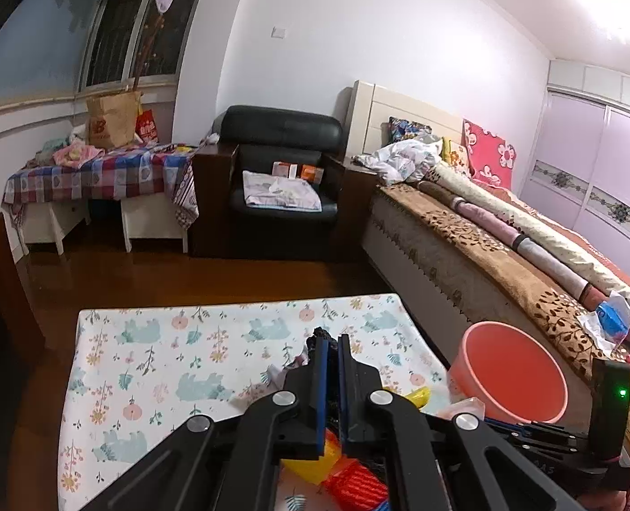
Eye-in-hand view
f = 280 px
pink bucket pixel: (513,382)
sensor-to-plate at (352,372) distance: not in the image
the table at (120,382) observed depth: 23.4 centimeters
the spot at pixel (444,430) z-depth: 6.4 centimeters
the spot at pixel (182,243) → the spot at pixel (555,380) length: 160.9 centimeters
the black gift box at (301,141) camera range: not found
